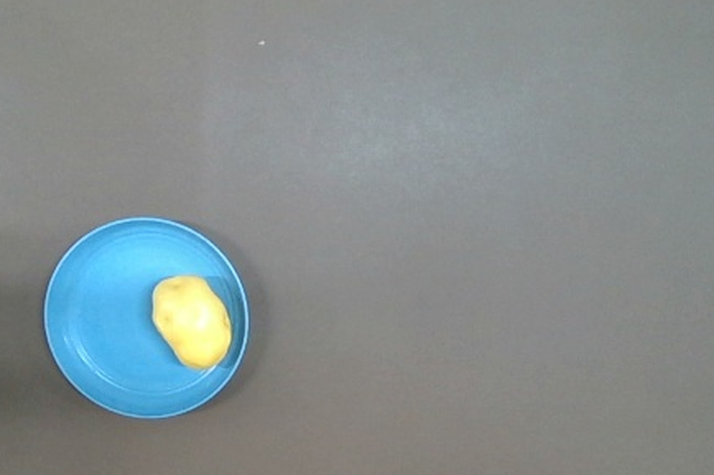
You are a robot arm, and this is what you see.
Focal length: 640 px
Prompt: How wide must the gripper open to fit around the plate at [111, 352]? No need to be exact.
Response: Best guess: 0.20 m.

